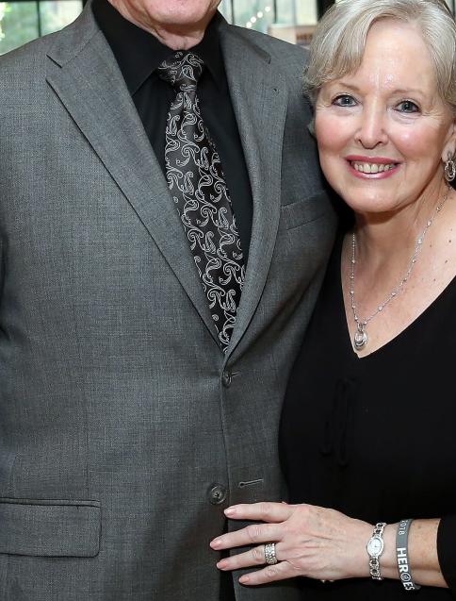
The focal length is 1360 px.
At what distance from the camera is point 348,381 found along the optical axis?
1.86 metres

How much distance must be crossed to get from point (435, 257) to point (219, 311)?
0.33 meters

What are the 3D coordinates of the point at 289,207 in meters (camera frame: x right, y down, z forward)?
(0.09, -0.13, 1.89)

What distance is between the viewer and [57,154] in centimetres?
174

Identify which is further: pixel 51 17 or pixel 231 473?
pixel 51 17

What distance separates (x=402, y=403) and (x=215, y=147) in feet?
1.42

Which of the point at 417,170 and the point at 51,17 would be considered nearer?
the point at 417,170

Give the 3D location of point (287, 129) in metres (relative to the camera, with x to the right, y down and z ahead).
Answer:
(0.09, -0.25, 1.99)

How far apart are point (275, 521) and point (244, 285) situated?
0.32m

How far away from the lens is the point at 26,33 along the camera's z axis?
1350cm

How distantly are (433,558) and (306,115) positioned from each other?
2.22 ft

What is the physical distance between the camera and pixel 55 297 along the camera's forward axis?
1.72m

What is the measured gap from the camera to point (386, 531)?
5.95 ft

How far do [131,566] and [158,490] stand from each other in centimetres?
10

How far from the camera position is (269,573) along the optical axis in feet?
5.96

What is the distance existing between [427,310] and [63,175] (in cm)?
52

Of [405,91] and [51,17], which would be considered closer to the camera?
[405,91]

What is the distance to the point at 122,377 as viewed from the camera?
1733mm

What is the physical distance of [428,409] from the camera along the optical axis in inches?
70.6

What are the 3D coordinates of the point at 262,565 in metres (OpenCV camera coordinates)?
(0.05, 0.36, 1.84)

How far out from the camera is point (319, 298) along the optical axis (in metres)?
2.02
